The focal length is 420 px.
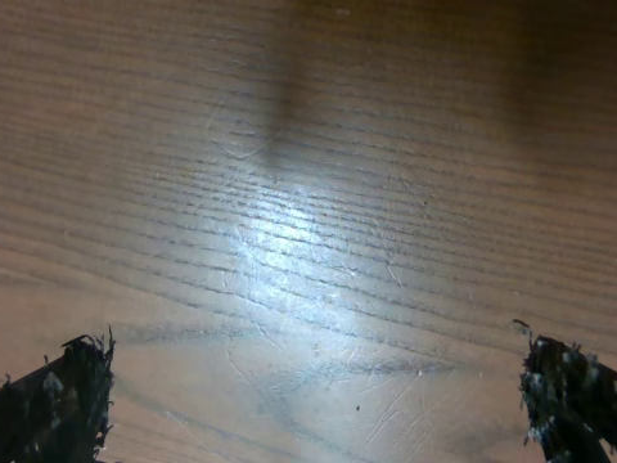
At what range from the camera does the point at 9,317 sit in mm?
204

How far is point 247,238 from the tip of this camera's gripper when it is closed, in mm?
84

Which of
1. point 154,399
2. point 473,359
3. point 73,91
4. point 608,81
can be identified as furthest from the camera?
point 154,399

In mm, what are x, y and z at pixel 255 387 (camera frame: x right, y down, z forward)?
(-26, 75, 200)

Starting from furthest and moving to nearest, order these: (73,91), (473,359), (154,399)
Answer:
(154,399), (473,359), (73,91)

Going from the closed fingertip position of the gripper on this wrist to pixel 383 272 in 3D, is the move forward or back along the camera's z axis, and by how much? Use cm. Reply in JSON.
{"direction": "forward", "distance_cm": 7.2}

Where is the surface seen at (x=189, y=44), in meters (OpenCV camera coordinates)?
(-0.041, -0.065, 0.143)

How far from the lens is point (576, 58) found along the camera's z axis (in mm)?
129

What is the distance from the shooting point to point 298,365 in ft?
0.627

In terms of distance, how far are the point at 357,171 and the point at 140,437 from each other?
0.188 metres

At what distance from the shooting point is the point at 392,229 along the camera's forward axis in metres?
0.159

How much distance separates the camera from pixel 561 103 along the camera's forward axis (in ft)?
0.442

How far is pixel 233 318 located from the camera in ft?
0.609

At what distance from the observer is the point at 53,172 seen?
0.169 meters

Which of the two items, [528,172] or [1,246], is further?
[1,246]

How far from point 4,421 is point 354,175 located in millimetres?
121

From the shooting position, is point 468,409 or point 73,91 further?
point 468,409

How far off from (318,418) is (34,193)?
0.163m

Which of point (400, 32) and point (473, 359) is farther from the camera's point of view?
point (473, 359)

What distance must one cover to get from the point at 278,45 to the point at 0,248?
0.156 meters

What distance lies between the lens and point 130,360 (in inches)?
8.04

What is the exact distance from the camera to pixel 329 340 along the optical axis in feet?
0.601

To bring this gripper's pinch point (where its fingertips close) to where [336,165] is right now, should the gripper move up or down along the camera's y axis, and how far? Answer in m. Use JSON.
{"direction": "up", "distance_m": 0.059}

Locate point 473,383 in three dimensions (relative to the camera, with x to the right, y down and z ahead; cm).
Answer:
(7.2, 6.7, 18.2)

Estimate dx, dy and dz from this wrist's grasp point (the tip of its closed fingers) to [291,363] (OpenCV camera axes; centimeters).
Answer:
(-0.7, 2.6, 9.6)

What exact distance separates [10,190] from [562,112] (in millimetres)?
215

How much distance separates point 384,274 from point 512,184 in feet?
0.188
